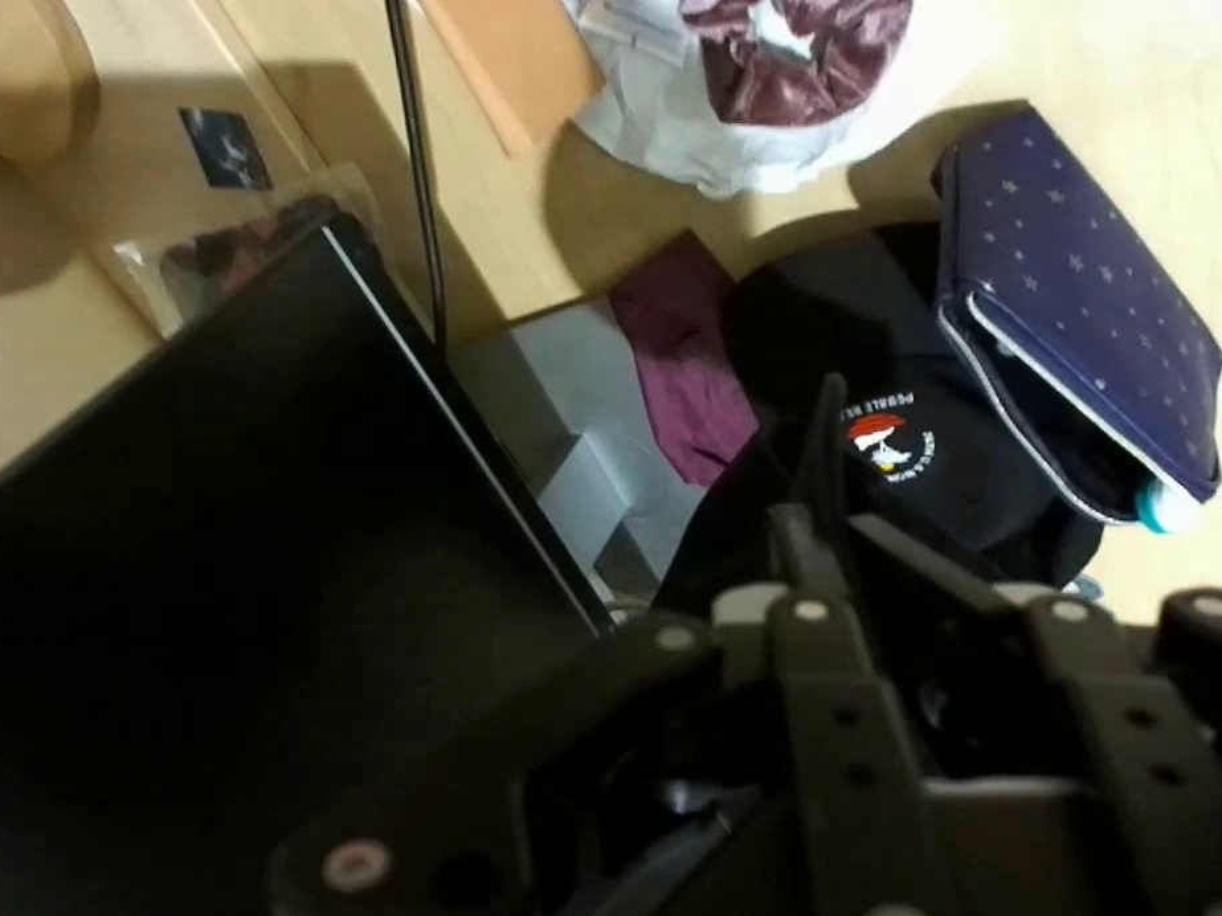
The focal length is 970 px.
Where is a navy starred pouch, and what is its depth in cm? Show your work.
Location: (1070, 290)
Endpoints: (945, 152), (1200, 504)
Apparent size = √((1200 − 945)² + (504 − 152)²) = 435 px
Actual size ≈ 19.0 cm
Depth = focal length × actual size ÷ apparent size = 970 × 19.0 ÷ 435 = 42.4 cm
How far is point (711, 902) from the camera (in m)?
0.084
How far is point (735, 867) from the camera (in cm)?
8.7
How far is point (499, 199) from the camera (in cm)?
58.1
